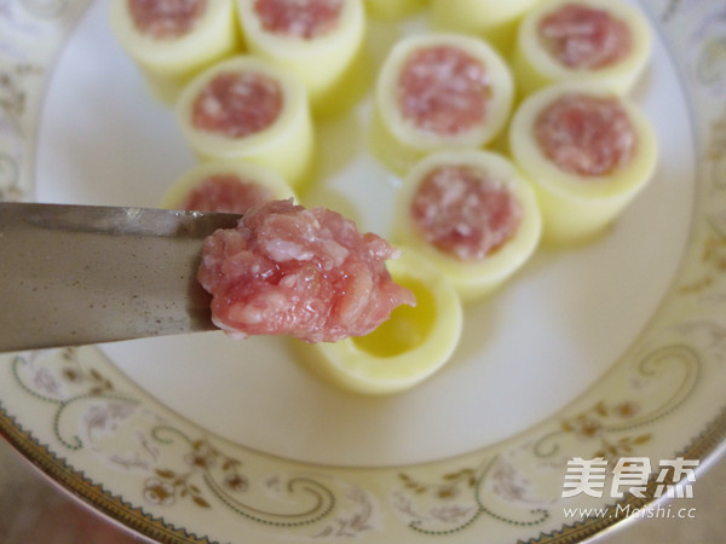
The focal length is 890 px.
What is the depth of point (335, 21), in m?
0.218
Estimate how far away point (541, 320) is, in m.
0.208
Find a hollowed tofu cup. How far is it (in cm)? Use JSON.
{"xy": [396, 336], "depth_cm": 19.3}
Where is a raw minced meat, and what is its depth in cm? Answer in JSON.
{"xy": [298, 276], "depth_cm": 15.0}
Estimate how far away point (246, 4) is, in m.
0.218
